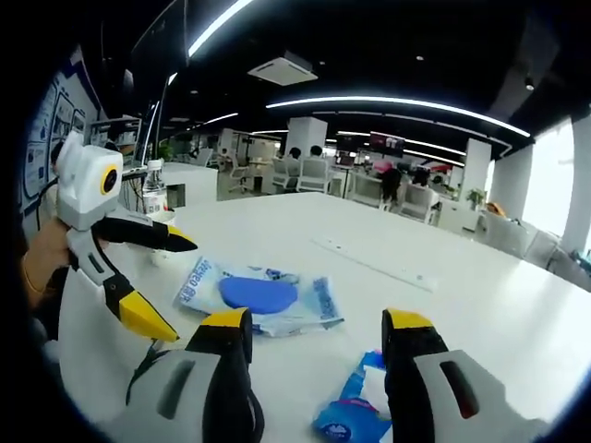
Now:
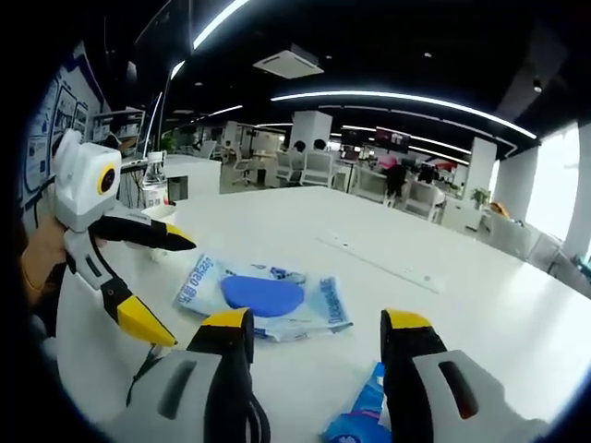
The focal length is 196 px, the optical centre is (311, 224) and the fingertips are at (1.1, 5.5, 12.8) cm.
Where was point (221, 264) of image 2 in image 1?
[218, 266]
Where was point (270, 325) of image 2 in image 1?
[265, 321]
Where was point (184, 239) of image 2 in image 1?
[185, 240]
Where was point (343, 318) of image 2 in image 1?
[334, 314]
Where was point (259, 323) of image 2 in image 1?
[255, 320]
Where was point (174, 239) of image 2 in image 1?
[175, 240]
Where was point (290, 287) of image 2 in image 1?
[284, 287]
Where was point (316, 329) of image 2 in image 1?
[309, 325]
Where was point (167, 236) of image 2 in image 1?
[169, 237]
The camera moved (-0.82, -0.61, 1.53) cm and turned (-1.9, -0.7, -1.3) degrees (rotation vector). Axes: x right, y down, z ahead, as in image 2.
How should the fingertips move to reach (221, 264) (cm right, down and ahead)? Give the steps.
In image 1: (218, 266)
Lens distortion: small
Corrected for the turn = (218, 266) rotated by (1.9, 0.7, 1.3) degrees = (221, 257)
Parallax in y = 257 - 264 = -7 px, too small to triangulate
Depth by eye ≈ 27.3 cm
Right of the camera ≈ -13.8 cm
Down from the camera ≈ 6.0 cm
Offset = (right, down, depth) - fingertips = (-13.8, 6.0, 27.3) - (1.1, 5.5, 12.8) = (-14.9, 0.5, 14.5) cm
Would closing now pinch that exact spot? no
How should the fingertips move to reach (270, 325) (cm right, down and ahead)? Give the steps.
In image 1: (265, 321)
Lens distortion: large, but it mostly cancels out here
Corrected for the turn = (265, 321) rotated by (1.9, 0.7, 1.3) degrees = (266, 312)
Parallax in y = 312 - 325 = -13 px
Pixels from centre = 312 - 224 = 88 px
Depth = (focal length * move down - pixels from centre * move ahead) / parallax = (196 * (-0.61) - 88 * 1.53) / (-13) = (-119.56 - 134.64) / (-13) = -254.2 / (-13) = 19.6 cm
Right of the camera ≈ -4.7 cm
Down from the camera ≈ 11.3 cm
Offset = (right, down, depth) - fingertips = (-4.7, 11.3, 19.6) - (1.1, 5.5, 12.8) = (-5.8, 5.8, 6.8) cm
Would closing now pinch that exact spot? no
